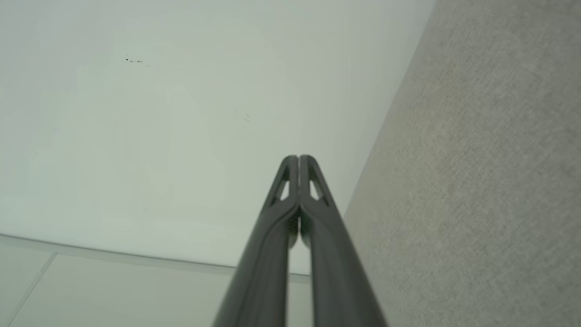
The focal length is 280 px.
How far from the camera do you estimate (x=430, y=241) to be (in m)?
0.252

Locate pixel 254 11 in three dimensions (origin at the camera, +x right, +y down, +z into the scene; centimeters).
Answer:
(-6.8, -28.5, 51.0)

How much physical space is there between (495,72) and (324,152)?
497 millimetres

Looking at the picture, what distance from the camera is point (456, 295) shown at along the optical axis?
21.1cm

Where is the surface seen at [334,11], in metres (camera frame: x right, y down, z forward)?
(0.081, -0.281, 0.501)

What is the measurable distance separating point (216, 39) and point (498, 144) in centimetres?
51.5

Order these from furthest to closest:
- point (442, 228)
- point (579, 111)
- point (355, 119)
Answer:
point (355, 119), point (442, 228), point (579, 111)

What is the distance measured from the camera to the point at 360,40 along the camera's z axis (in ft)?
1.735

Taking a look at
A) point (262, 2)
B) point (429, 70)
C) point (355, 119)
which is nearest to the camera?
point (429, 70)

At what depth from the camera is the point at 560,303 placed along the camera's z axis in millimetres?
140

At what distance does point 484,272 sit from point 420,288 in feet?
0.257

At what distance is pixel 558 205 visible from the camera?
146 mm

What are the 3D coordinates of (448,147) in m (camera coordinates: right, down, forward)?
(0.139, -0.015, 0.242)

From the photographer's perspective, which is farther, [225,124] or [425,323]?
[225,124]

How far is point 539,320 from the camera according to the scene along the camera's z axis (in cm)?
15.0

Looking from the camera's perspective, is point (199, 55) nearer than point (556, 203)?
No

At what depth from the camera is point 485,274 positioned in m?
0.188

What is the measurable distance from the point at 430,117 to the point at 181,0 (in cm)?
48.5

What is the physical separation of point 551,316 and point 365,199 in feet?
0.994

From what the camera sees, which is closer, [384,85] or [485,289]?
[485,289]

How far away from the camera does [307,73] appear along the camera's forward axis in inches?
22.69

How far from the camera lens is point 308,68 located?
0.570 meters

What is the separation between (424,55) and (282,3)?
0.978ft
